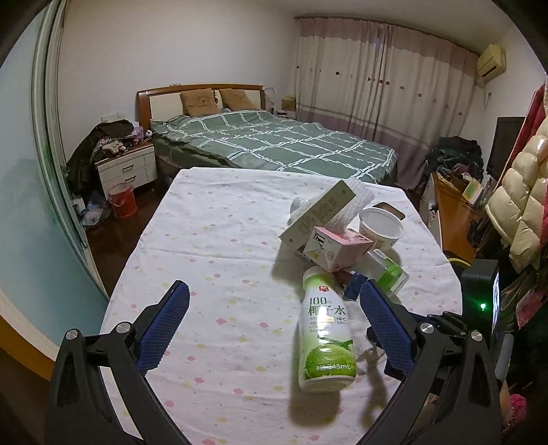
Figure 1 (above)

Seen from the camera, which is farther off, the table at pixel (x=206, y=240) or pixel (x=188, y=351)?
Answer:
the table at pixel (x=206, y=240)
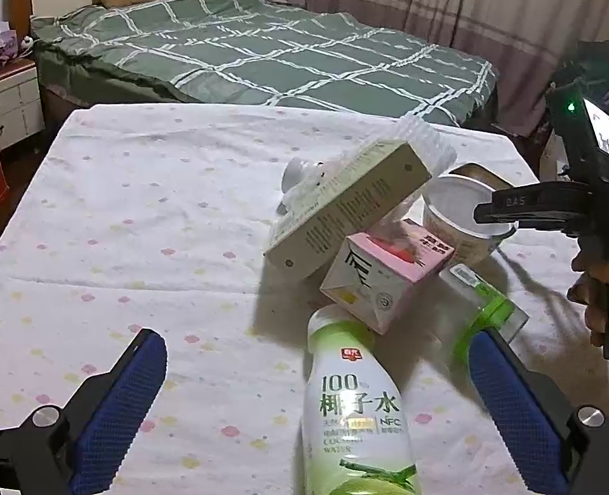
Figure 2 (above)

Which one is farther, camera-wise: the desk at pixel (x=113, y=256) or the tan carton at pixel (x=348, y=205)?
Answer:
the desk
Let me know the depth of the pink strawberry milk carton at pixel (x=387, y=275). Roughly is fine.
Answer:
approx. 210 mm
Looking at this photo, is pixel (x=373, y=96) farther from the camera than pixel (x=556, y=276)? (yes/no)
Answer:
yes
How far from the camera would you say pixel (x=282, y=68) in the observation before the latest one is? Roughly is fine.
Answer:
approx. 2789 mm
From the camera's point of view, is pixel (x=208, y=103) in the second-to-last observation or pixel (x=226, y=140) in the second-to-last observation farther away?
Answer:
pixel (x=208, y=103) in the second-to-last observation
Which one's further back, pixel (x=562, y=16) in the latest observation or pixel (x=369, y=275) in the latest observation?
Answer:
pixel (x=562, y=16) in the latest observation
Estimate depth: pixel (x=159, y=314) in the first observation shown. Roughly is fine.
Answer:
approx. 77 mm
